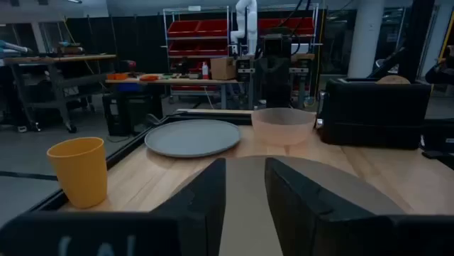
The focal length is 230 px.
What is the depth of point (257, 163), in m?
0.511
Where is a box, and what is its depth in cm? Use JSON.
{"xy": [223, 71], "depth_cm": 285.2}
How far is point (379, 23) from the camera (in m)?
4.599
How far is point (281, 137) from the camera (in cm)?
59.0
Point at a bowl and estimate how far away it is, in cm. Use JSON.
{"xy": [287, 118], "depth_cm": 70.6}
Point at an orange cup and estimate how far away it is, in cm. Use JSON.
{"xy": [76, 156], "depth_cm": 34.2}
